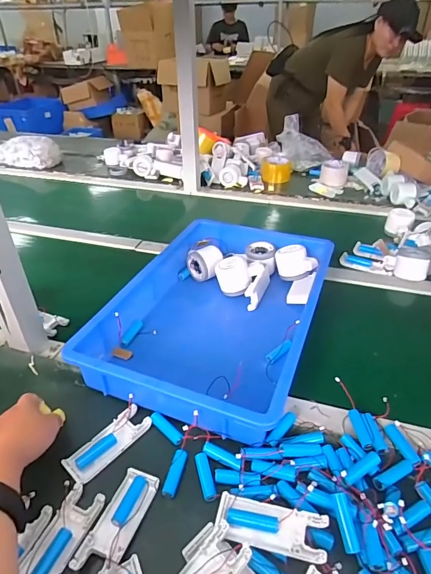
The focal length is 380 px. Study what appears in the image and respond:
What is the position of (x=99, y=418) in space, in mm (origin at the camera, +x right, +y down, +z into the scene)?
(-152, 172, 497)

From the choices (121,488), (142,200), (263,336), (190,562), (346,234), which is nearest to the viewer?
(190,562)

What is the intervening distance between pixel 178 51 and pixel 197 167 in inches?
11.18

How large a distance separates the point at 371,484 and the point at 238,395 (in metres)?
0.180

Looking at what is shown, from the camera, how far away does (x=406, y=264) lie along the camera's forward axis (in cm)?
71.8

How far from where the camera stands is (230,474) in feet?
1.383

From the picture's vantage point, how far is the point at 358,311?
85.9cm

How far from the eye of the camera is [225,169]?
1105mm

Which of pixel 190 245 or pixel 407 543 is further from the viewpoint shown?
pixel 190 245

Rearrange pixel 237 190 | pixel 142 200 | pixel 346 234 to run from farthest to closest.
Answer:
1. pixel 142 200
2. pixel 237 190
3. pixel 346 234

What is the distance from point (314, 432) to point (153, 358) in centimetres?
25.1

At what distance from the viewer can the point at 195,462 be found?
0.440 meters

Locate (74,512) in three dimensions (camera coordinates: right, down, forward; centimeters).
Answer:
(-14.9, 23.8, 40.2)

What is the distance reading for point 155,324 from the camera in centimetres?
62.7

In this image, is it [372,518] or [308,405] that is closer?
[372,518]

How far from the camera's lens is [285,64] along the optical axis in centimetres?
186.8

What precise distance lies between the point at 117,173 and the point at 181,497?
1.041 metres

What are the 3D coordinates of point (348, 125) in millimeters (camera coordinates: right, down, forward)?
(667, -811, 1903)

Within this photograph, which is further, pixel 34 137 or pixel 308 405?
pixel 34 137

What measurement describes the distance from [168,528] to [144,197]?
1023 mm

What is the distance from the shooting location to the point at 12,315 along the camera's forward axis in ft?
1.748

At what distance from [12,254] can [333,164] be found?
38.06 inches

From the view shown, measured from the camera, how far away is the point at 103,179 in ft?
3.828
